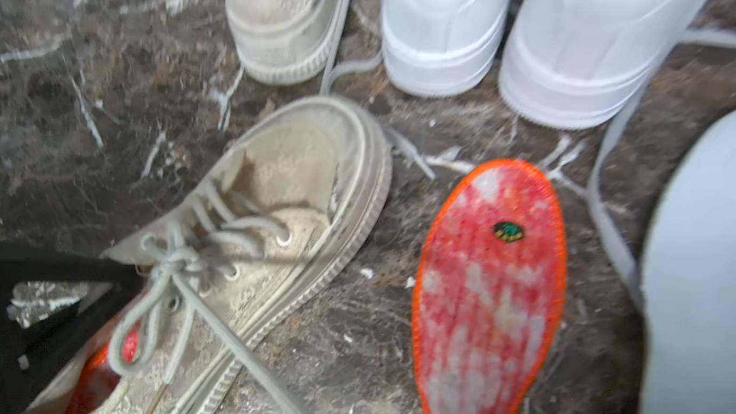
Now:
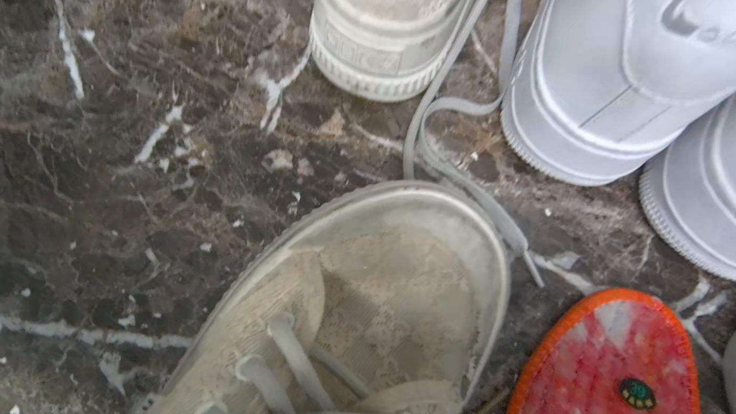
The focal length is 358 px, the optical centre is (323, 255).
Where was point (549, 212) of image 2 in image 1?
[433, 123]
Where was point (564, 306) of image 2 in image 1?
[452, 187]
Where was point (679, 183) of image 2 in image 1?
[509, 68]
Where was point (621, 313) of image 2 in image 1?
[492, 178]
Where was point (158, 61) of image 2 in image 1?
[145, 106]
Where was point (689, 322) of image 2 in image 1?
[555, 171]
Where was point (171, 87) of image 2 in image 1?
[156, 120]
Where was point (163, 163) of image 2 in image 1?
[159, 172]
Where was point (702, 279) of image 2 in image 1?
[562, 137]
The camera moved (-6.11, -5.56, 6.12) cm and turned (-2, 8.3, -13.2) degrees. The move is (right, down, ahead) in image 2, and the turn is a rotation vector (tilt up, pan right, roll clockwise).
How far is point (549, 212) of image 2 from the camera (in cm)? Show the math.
In image 1: (433, 123)
Lens distortion: small, but non-square pixels can throw off triangulation
Depth ≈ 18.7 cm
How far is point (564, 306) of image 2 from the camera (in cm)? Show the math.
In image 1: (452, 187)
Lens distortion: small
With the camera's turn undone = (452, 187) rotated by (2, -8.3, 13.2) degrees = (410, 202)
Shift in x = 410 - 564 = -154 px
Pixels from centre = 410 - 323 = 87 px
Depth = (focal length * move right - pixels from centre * move ahead) / shift = (358 * (-6.11) - 87 * 6.12) / (-154) = (-2187.38 - 532.44) / (-154) = -2719.82 / (-154) = 17.7 cm
